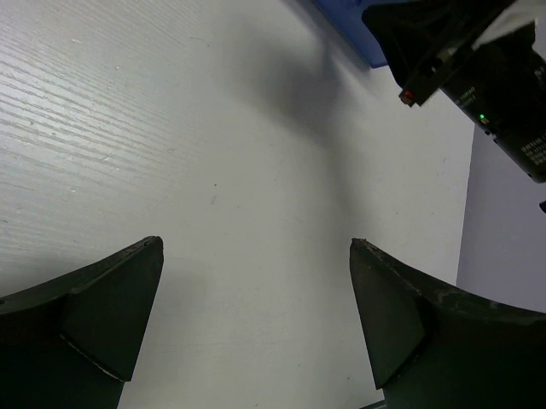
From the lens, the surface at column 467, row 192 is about 0.724 meters away.
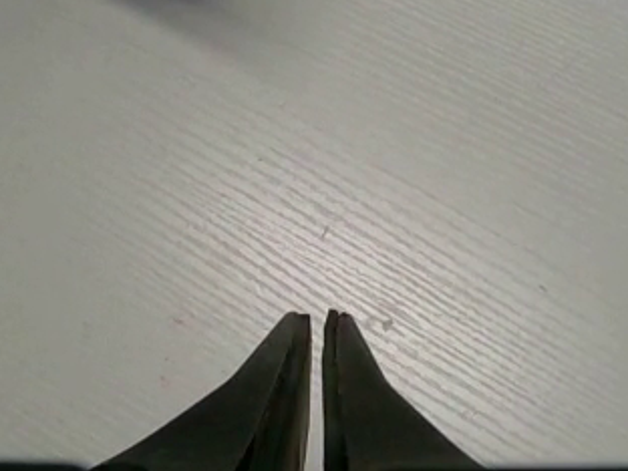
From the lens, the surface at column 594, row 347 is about 0.273 meters away.
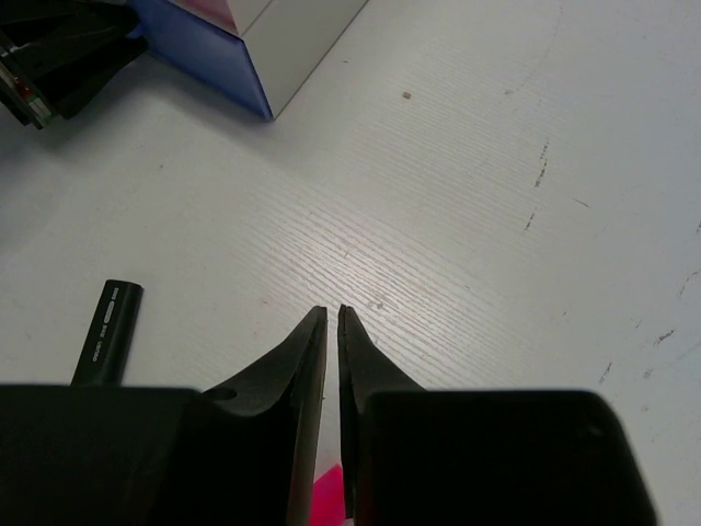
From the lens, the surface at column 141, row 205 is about 0.304 meters away.
